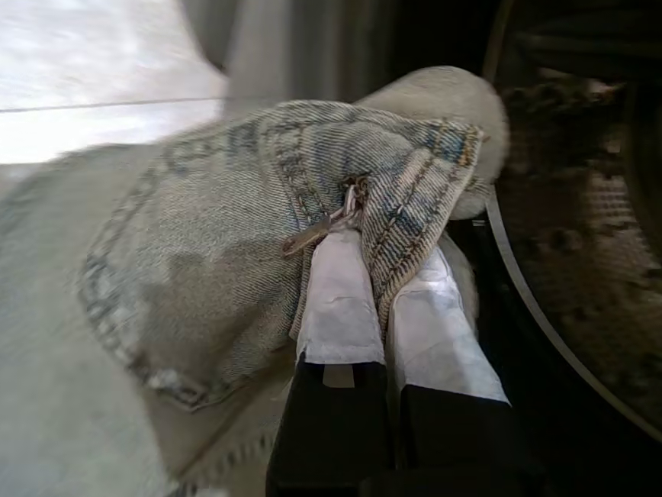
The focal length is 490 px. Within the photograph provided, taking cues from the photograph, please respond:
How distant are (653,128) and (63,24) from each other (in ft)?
2.643

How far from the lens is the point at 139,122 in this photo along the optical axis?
0.702 m

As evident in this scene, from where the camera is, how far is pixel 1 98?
651mm

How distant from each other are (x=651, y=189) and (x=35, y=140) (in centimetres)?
77.7

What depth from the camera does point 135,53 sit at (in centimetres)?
73.1

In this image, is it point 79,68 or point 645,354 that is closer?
point 645,354

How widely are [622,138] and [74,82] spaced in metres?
0.722

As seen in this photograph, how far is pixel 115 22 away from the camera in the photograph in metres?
0.735

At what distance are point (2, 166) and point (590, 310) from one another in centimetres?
71.2

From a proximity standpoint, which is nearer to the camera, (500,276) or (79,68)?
(500,276)

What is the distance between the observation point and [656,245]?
1.827 ft

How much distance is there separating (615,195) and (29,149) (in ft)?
2.394

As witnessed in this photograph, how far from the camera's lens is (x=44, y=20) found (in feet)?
2.300

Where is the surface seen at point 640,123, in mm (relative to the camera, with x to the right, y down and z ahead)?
(371, -150, 584)

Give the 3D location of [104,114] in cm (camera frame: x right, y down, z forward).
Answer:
(-31.8, -18.9, 69.0)

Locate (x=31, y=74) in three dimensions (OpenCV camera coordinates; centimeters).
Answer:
(-41.2, -23.9, 67.3)

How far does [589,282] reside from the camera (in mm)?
499

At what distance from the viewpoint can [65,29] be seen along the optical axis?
70.7 cm

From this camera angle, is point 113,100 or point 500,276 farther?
point 113,100

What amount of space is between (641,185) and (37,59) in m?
0.803

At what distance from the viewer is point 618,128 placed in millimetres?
575
